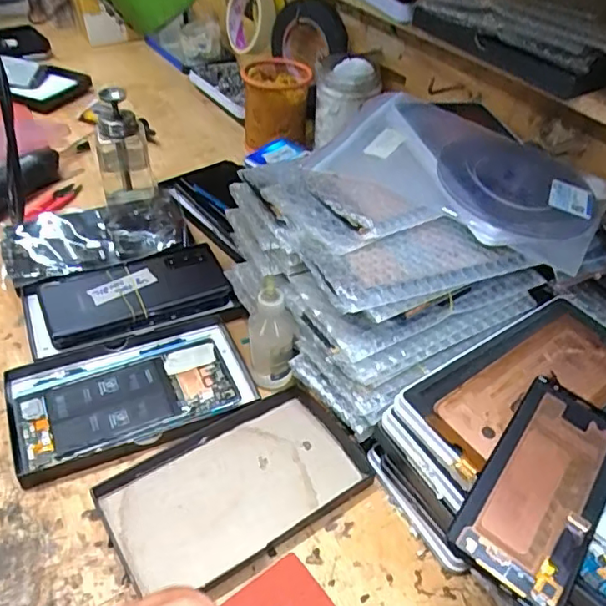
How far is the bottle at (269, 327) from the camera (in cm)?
45.2
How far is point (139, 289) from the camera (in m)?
0.526
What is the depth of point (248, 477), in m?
0.400
